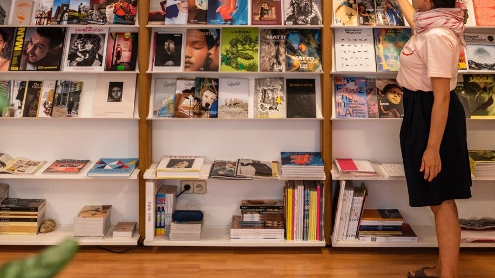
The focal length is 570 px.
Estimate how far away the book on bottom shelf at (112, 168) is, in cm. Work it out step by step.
Edges: (91, 167), (135, 167)
Physical size: about 27.4 cm
Size in pixels = 135 - 91 = 44 px
Depth = focal length * physical size / size in pixels = 570 * 27.4 / 44 = 355.0 cm
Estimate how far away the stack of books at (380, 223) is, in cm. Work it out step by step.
Edges: (358, 224), (402, 224)
Physical size: about 26.7 cm
Size in pixels = 402 - 358 = 44 px
Depth = focal length * physical size / size in pixels = 570 * 26.7 / 44 = 345.9 cm
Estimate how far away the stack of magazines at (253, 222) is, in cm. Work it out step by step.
Edges: (231, 220), (284, 219)
Physical size: about 32.1 cm
Size in pixels = sqrt((284 - 231)^2 + (220 - 219)^2) = 53 px
Depth = focal length * physical size / size in pixels = 570 * 32.1 / 53 = 345.2 cm
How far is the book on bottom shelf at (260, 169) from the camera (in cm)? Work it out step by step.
Edges: (236, 167), (278, 170)
Physical size: about 25.7 cm
Size in pixels = sqrt((278 - 236)^2 + (170 - 167)^2) = 42 px
Depth = focal length * physical size / size in pixels = 570 * 25.7 / 42 = 348.8 cm
